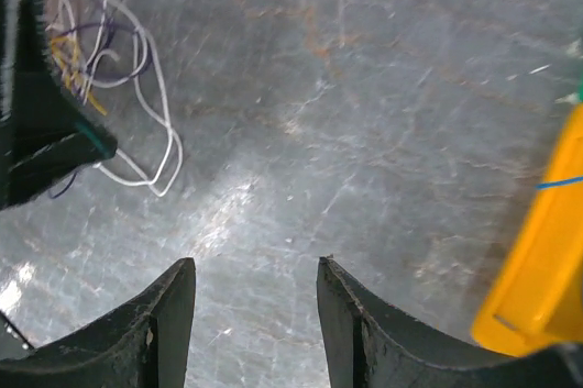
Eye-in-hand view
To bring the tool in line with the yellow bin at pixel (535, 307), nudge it right.
